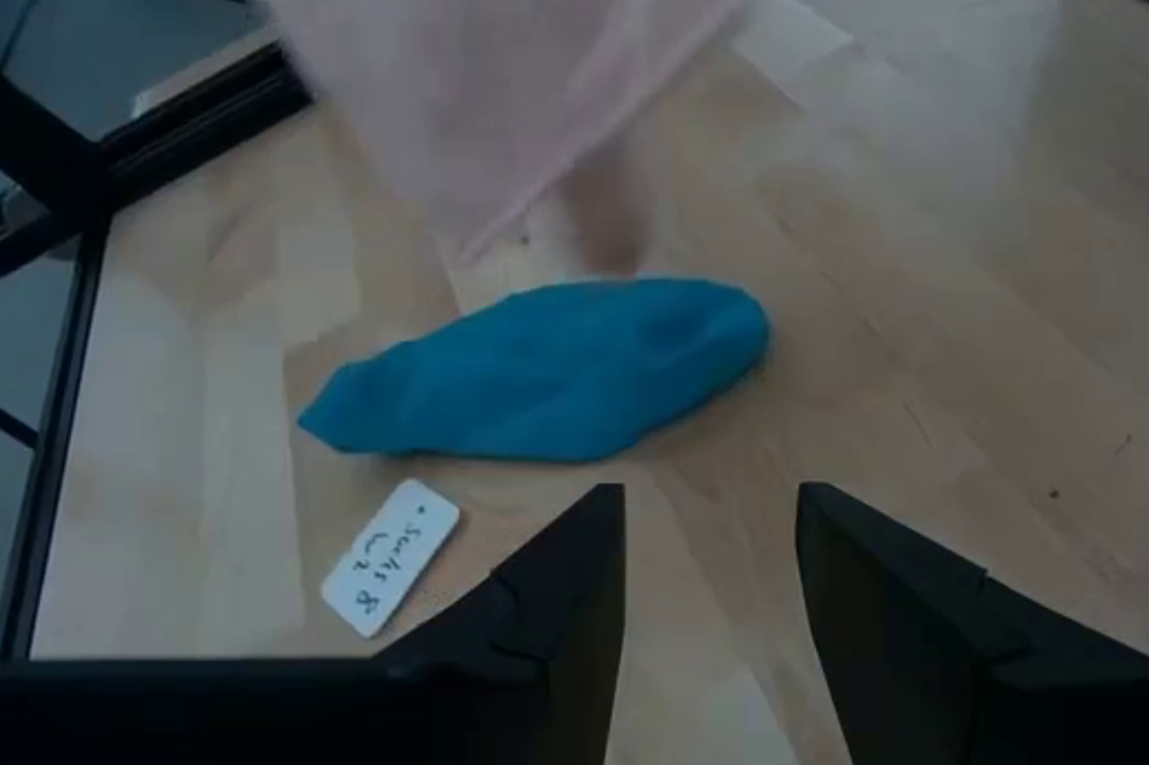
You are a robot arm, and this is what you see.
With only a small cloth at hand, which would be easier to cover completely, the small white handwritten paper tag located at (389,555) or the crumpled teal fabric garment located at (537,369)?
the small white handwritten paper tag
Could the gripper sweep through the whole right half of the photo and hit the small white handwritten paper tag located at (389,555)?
no
